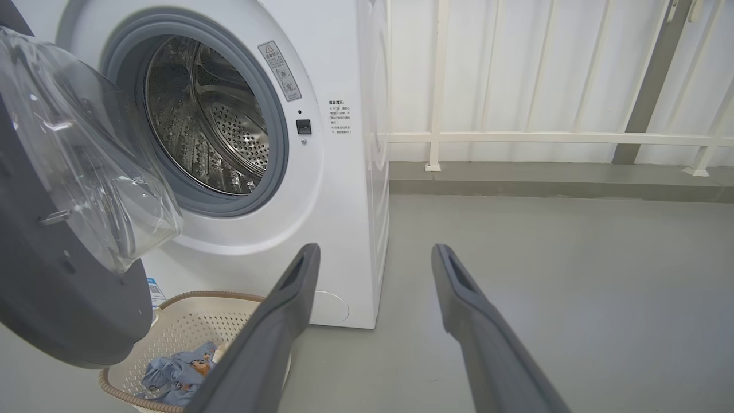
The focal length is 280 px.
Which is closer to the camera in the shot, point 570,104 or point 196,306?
point 196,306

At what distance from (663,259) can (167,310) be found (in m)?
1.238

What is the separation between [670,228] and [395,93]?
1050mm

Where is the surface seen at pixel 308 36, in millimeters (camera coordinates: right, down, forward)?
(-67, -206, 345)

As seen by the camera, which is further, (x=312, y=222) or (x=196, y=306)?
(x=196, y=306)

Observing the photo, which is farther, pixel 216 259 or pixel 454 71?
pixel 454 71

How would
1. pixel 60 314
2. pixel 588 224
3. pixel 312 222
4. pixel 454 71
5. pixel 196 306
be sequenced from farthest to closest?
1. pixel 454 71
2. pixel 588 224
3. pixel 196 306
4. pixel 312 222
5. pixel 60 314

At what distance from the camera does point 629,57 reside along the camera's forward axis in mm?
964

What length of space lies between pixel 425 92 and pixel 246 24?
0.898 metres

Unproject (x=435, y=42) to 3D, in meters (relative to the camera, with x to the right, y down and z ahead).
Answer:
(0.268, -0.602, 1.044)

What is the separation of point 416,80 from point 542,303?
891mm

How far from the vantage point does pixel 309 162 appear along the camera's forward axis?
0.445 metres

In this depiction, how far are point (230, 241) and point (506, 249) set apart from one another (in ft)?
2.472

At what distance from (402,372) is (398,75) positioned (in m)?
1.015

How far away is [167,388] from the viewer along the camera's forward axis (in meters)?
0.482

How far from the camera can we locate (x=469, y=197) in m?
1.146

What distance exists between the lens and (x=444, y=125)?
3.929ft

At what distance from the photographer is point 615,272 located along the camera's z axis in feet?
2.358

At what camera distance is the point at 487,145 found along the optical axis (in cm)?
125.5

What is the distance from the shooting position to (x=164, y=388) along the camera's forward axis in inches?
18.93

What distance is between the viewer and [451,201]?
1128 mm

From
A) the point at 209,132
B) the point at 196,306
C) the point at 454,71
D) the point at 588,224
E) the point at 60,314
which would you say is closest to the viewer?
the point at 60,314

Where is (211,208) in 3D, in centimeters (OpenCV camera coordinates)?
(-28.7, 0.8, 53.1)
